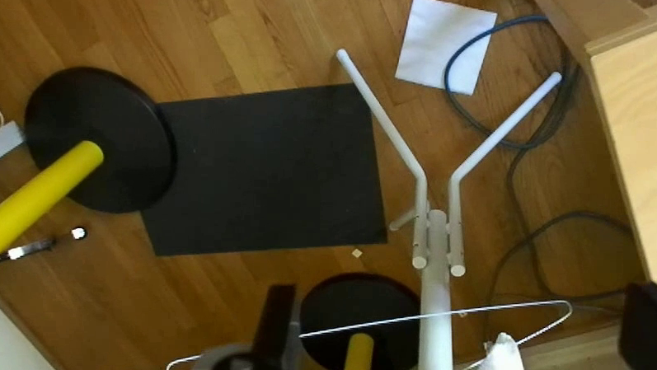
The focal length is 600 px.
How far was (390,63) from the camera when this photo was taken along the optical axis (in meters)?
1.28

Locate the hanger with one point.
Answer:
(495,307)

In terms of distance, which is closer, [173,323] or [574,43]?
[574,43]

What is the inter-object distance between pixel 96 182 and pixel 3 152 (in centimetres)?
21.2

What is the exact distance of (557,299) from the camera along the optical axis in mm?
1496

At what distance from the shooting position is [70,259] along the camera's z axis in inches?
67.45

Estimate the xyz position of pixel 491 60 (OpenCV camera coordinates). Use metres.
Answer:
(0.333, -0.252, 1.245)

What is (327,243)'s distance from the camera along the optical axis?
5.063 ft

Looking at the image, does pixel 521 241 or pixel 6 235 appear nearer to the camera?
pixel 6 235

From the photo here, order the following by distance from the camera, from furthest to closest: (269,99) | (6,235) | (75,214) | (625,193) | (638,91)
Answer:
(75,214), (269,99), (6,235), (625,193), (638,91)

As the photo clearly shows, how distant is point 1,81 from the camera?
4.847 feet

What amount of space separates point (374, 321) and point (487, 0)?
82.8cm

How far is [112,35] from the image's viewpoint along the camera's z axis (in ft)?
4.49

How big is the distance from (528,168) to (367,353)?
2.101ft

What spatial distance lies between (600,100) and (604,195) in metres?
0.96

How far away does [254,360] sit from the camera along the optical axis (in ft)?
0.38

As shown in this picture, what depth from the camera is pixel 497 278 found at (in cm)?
150.0

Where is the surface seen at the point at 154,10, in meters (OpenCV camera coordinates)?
(-0.366, -0.367, 1.324)
